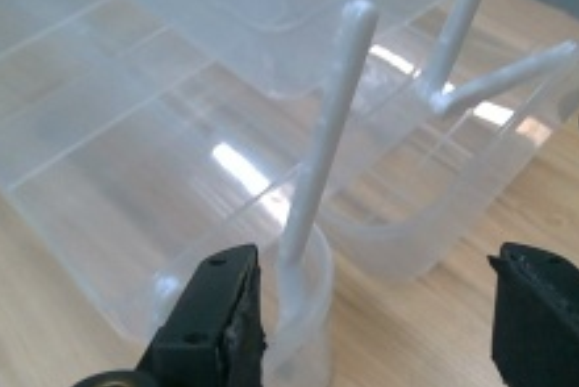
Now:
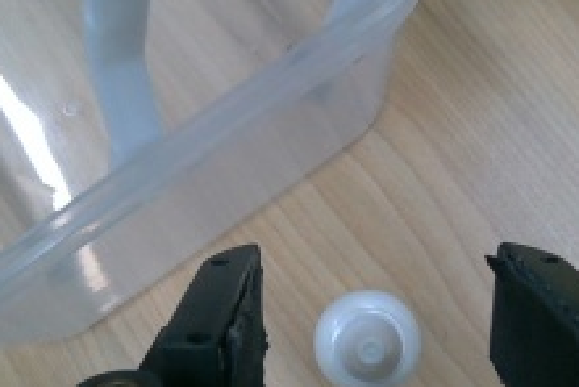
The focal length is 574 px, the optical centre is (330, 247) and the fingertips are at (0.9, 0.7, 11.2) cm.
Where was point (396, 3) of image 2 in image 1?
[316, 309]
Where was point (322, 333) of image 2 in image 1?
out of view
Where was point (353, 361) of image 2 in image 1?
out of view
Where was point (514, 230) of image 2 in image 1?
out of view
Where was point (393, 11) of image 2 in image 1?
[316, 313]
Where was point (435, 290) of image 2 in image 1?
out of view
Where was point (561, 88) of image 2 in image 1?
[453, 340]
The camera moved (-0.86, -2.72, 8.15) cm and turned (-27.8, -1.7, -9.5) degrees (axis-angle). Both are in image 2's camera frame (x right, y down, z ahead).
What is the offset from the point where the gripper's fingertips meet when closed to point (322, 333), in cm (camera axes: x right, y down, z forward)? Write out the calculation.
In image 1: out of view, so can't triangulate
Estimated depth ≈ 16.0 cm
Right of the camera = (x - centre x) * depth / focal length = (322 - 330) * 16.0 / 574 = -0.2 cm
Down from the camera = (y - centre y) * depth / focal length = (333 - 247) * 16.0 / 574 = 2.4 cm
From the fingertips = (right, down, depth) - fingertips = (-0.2, 2.4, 16.0) - (0.9, 0.7, 11.2) = (-1.1, 1.7, 4.8) cm
Between the fingers? no
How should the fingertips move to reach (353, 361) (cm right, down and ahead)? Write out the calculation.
In image 1: out of view, so can't triangulate
Estimated depth ≈ 15.0 cm
Right of the camera = (x - centre x) * depth / focal length = (353 - 330) * 15.0 / 574 = 0.6 cm
Down from the camera = (y - centre y) * depth / focal length = (361 - 247) * 15.0 / 574 = 3.0 cm
From the fingertips = (right, down, depth) - fingertips = (0.6, 3.0, 15.0) - (0.9, 0.7, 11.2) = (-0.3, 2.3, 3.8) cm
Between the fingers? no
